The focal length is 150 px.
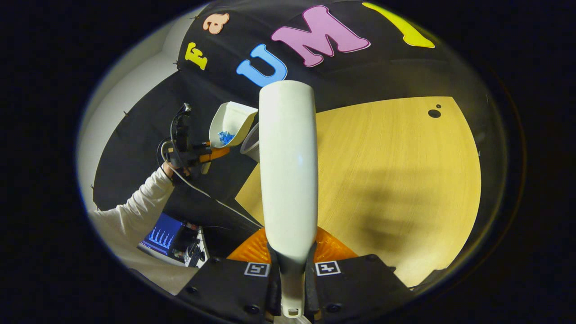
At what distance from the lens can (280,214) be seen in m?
0.087

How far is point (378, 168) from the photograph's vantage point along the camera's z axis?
0.385 meters

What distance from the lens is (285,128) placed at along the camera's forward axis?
0.084 m

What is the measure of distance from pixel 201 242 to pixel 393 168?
1.455 m

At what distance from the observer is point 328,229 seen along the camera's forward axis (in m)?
0.369

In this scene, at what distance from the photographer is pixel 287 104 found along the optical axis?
0.274ft

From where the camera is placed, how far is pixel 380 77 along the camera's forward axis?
417 mm

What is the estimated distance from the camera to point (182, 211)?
1.085 m

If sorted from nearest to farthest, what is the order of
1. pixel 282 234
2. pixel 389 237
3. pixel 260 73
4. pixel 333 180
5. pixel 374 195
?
pixel 282 234
pixel 389 237
pixel 374 195
pixel 333 180
pixel 260 73

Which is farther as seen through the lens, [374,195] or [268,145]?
[374,195]

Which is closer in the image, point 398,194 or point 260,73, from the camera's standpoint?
point 398,194

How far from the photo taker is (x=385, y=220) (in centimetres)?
27.7

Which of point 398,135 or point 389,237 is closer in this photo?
point 389,237

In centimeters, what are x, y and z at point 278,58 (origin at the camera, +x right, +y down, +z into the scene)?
(-5.3, -61.4, 54.5)

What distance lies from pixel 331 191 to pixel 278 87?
16.81 inches

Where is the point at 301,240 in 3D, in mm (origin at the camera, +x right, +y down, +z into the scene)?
(9, 59, 87)

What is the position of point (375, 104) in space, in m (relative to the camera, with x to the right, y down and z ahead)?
(0.423, -0.342, 0.564)

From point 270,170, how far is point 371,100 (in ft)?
2.472

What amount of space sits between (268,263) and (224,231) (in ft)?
5.428

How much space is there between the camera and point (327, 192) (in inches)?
18.21

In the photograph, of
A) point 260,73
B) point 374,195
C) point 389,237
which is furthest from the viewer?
point 260,73

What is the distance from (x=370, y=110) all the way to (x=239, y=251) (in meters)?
0.739

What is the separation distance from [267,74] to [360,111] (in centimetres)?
56.4
